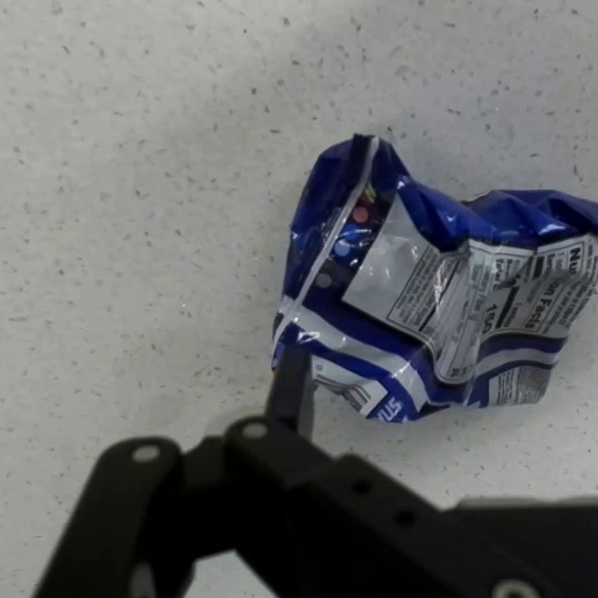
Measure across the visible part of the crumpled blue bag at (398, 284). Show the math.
Actual span ≈ 10.3 cm
Edges: (288, 252), (568, 335)
Span in the image = √((568 − 288)² + (335 − 252)²) = 292 px
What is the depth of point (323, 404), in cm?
29.2
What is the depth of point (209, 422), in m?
0.292
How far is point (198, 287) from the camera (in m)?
0.257
